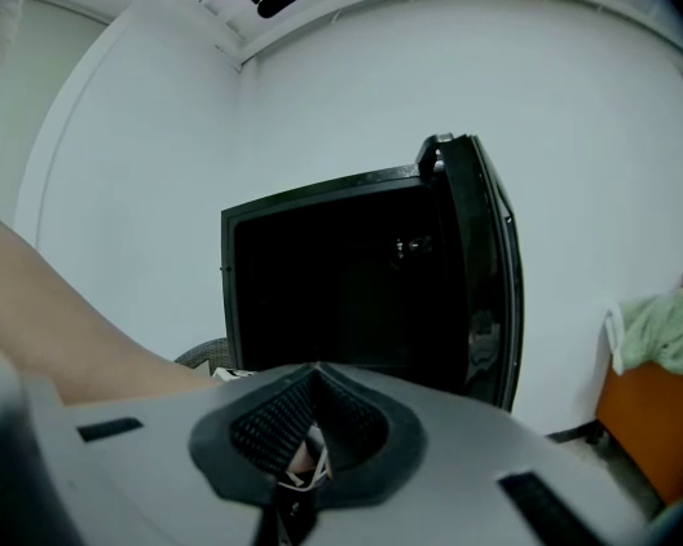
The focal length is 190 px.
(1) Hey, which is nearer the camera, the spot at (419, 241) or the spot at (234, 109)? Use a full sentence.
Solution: Comparing how far the spot at (419, 241) and the spot at (234, 109) are from the camera, the nearer is the spot at (419, 241).
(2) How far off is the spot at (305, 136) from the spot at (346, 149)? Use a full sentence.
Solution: The distance separating the spot at (346, 149) and the spot at (305, 136) is roughly 265 mm.
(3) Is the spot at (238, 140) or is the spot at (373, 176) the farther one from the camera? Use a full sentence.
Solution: Depth comparison of the spot at (238, 140) and the spot at (373, 176): the farther is the spot at (238, 140).
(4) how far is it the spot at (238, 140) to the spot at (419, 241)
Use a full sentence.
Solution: In the real scene, the spot at (238, 140) and the spot at (419, 241) are separated by 1403 mm, point to point.
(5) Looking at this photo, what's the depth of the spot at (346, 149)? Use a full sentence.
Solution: From the lens, the spot at (346, 149) is about 864 mm away.
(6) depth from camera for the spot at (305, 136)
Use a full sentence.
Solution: In this image, the depth of the spot at (305, 136) is roughly 923 mm.
